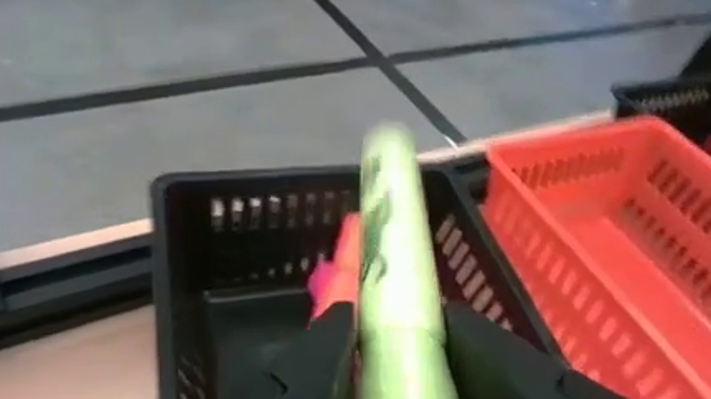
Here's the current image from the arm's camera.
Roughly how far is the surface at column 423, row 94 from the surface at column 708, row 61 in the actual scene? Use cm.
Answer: 154.9 cm
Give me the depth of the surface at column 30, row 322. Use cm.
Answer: 17.6 cm
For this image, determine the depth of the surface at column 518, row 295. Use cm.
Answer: 16.9 cm
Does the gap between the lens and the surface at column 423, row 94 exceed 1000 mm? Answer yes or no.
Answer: Yes
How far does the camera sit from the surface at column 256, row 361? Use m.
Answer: 0.188 m
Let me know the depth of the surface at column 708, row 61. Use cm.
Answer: 49.1 cm
